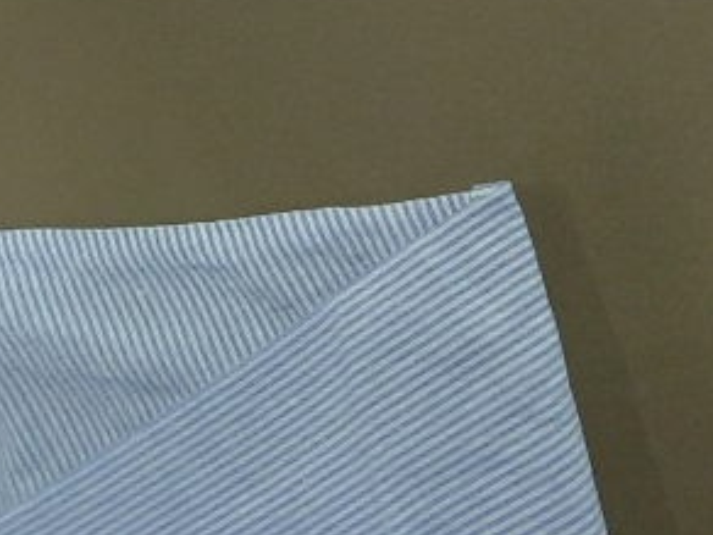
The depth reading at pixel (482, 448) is 26.0 cm.
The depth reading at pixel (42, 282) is 28.4 cm.
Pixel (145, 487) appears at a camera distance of 28.4 cm.
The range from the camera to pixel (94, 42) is 27.4 cm.
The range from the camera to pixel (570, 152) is 25.1 cm.
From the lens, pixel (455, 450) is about 26.2 cm away.
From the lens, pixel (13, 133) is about 28.2 cm away.
